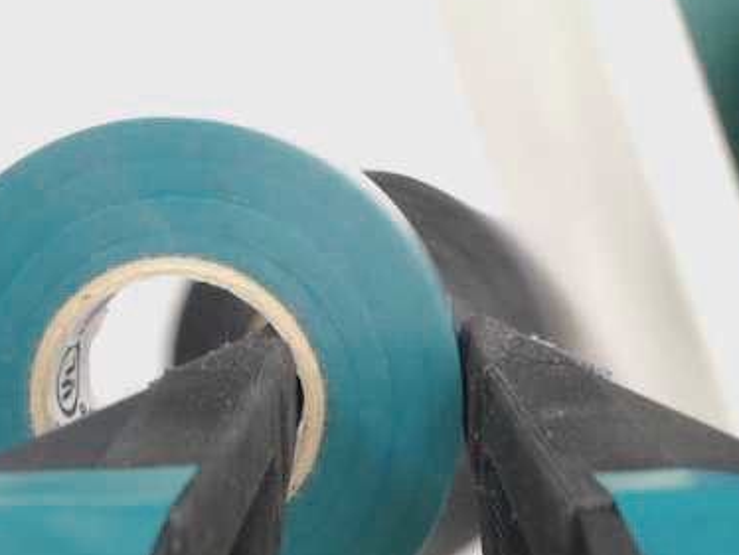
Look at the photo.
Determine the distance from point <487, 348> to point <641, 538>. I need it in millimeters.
51 mm

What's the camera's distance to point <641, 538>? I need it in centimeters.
8.6 cm

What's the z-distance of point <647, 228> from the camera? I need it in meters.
0.201 m

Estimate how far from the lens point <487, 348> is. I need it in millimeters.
135 mm

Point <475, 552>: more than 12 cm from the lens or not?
yes

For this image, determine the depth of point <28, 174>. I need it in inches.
5.4 in

